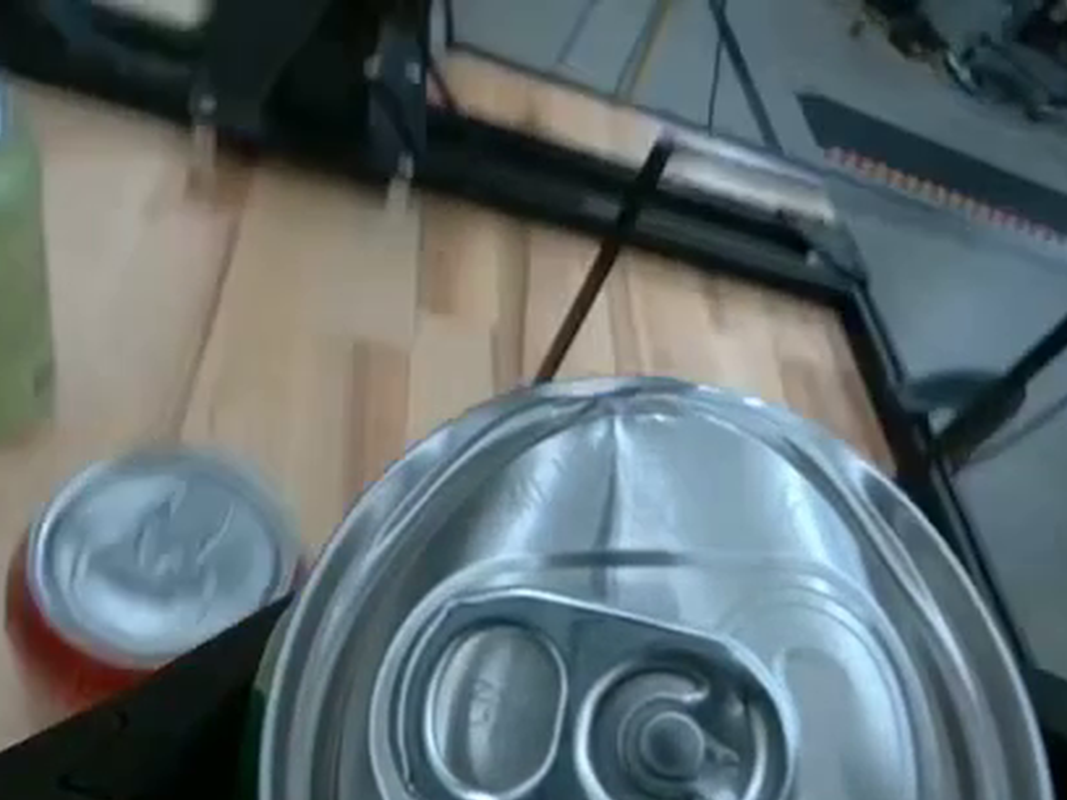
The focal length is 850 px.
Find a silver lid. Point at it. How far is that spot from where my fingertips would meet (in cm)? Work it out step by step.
Where the fingertips would meet: pixel (588, 621), depth ≈ 10.9 cm
Silver lid: pixel (652, 715), depth ≈ 6.2 cm
Forward = object depth - fingertip depth = 6.2 - 10.9 = -4.7 cm
Right of the fingertips ≈ 0.0 cm
Down from the fingertips ≈ -0.1 cm
Straight-line distance = √(forward² + right² + down²) = √((-4.7)² + 0.0² + (-0.1)²) = 4.7 cm
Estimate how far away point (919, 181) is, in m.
2.801
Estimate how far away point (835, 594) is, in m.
0.070
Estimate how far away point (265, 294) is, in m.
0.408
